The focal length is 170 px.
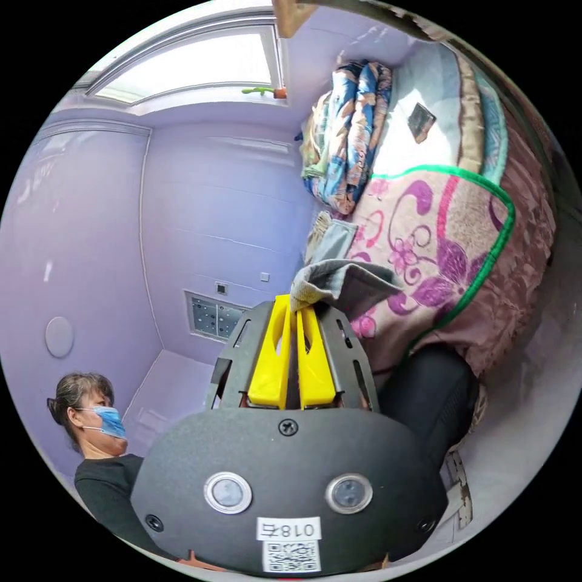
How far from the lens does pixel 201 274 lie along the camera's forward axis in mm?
1968

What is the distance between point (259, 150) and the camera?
4.043 feet

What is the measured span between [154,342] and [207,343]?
1.131 m

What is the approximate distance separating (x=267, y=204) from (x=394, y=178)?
1.433 metres

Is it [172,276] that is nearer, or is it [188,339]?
[172,276]

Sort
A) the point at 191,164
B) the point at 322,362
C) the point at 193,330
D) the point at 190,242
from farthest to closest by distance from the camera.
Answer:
the point at 193,330 > the point at 190,242 > the point at 191,164 > the point at 322,362

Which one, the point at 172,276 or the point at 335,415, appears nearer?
the point at 335,415

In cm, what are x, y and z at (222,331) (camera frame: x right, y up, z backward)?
(-110.0, -52.6, -251.1)

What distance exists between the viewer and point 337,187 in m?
0.501

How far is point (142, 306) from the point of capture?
2.070 m

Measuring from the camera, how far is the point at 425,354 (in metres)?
0.214

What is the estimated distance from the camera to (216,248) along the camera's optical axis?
1.783 metres

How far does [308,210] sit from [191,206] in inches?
49.29

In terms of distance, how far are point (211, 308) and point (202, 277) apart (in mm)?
490

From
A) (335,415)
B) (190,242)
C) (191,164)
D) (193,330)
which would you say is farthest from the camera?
(193,330)

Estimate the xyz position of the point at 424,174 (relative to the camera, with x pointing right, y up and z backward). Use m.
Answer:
(0.233, 0.220, -0.203)

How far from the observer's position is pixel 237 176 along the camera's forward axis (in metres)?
1.364

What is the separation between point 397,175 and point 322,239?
410 millimetres

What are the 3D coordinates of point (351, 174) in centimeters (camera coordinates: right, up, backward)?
(18.9, 39.8, -45.4)

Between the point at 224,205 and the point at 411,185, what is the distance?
1.743 m

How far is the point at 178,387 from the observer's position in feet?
7.844

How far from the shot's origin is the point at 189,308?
228.0cm
